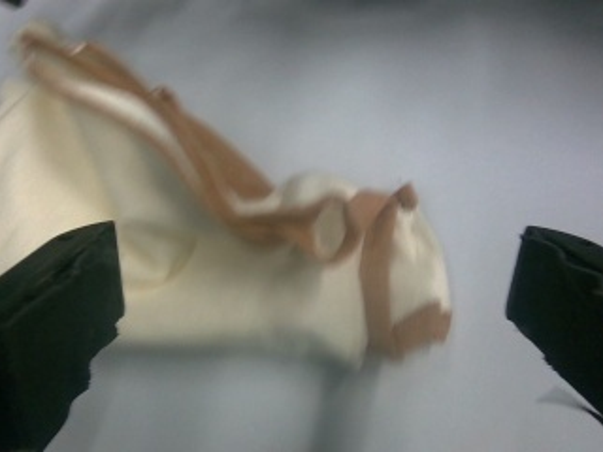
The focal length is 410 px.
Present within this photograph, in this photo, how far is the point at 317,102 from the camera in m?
0.213

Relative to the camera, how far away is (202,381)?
0.160m

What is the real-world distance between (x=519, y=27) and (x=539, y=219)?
117mm

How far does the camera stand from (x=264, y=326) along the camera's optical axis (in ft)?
0.549

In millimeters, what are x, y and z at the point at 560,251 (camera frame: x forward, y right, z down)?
(79, 48, 5)

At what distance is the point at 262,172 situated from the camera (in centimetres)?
19.6

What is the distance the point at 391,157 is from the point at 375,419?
0.115m

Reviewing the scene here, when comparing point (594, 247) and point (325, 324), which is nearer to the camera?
point (594, 247)

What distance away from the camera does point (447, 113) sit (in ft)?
0.685

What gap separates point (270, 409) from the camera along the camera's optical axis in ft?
0.510

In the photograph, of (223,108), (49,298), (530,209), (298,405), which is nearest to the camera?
(49,298)

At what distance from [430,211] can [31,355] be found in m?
0.163

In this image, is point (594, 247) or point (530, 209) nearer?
point (594, 247)

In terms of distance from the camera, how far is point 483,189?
191mm

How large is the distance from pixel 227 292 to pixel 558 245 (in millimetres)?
125

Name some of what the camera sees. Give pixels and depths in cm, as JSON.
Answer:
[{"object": "bag", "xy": [189, 283], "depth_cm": 17.3}]

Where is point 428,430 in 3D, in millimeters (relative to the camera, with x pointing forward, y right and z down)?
(152, 46, 75)

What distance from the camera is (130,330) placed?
168mm
